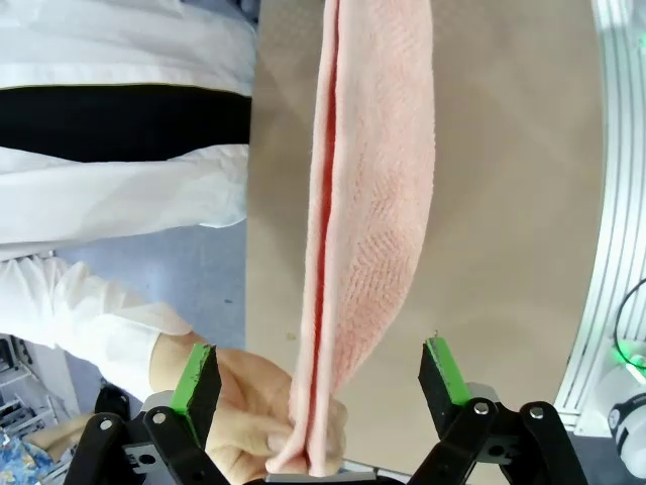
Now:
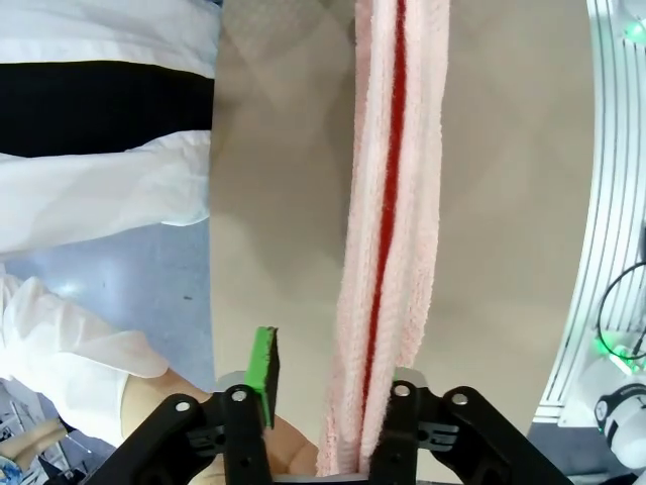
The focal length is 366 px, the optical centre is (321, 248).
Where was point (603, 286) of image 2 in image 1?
[620, 294]
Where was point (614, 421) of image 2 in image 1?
[625, 429]
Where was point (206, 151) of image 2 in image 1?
[243, 162]
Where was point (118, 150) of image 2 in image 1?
[161, 159]
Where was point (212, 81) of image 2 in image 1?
[249, 99]
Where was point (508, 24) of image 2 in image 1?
[517, 40]
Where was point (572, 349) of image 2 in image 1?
[589, 356]
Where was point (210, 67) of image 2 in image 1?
[246, 86]
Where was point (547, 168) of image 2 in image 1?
[556, 177]
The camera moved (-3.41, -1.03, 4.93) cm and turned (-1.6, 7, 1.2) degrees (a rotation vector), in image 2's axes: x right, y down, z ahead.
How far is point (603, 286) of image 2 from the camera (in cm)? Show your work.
Same point in image 1: (620, 294)
Lens distortion: too large to triangulate
Depth by eye ≈ 56.7 cm
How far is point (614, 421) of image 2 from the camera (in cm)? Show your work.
Same point in image 1: (625, 429)
Lens distortion: too large to triangulate
Depth by eye ≈ 43.9 cm
